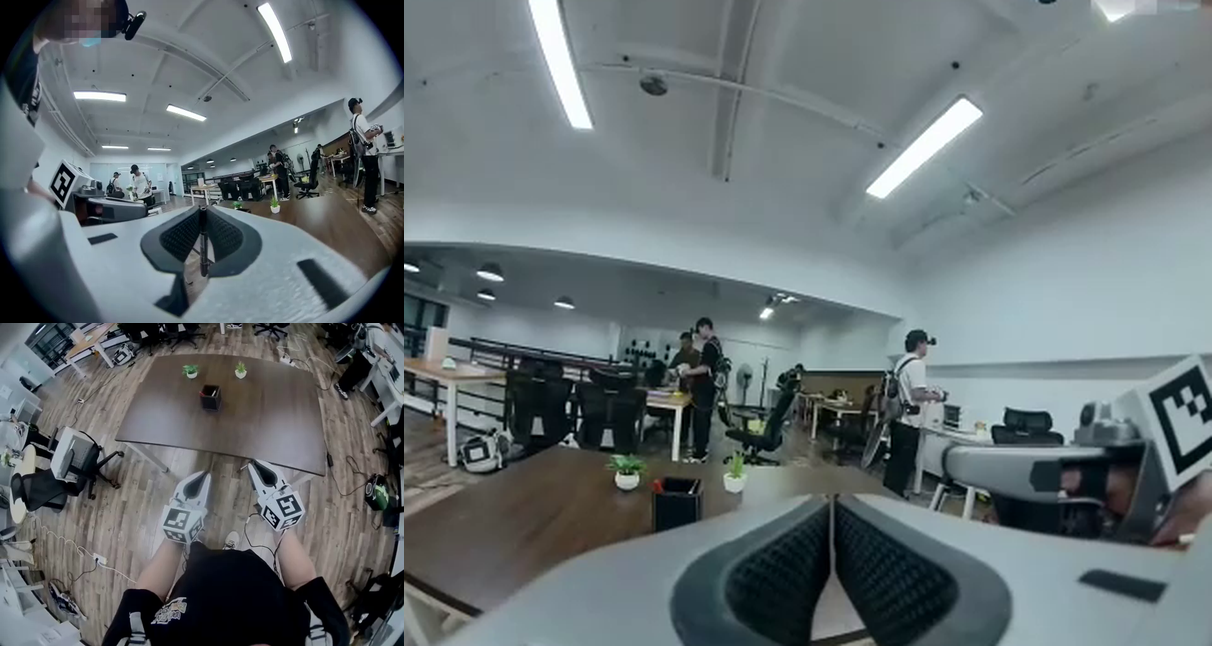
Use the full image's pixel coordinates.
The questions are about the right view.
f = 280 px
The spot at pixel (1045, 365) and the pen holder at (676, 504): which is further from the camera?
the spot at pixel (1045, 365)
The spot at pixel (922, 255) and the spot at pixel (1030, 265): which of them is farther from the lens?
the spot at pixel (922, 255)
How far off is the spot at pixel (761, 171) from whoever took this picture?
10.6ft
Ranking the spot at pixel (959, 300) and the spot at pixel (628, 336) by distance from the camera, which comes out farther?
the spot at pixel (628, 336)
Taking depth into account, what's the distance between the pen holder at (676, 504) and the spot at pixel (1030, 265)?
10.7ft
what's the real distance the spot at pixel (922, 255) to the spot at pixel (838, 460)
10.9ft
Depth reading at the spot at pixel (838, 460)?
12.4ft
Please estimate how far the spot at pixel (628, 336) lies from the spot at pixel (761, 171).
13.0ft
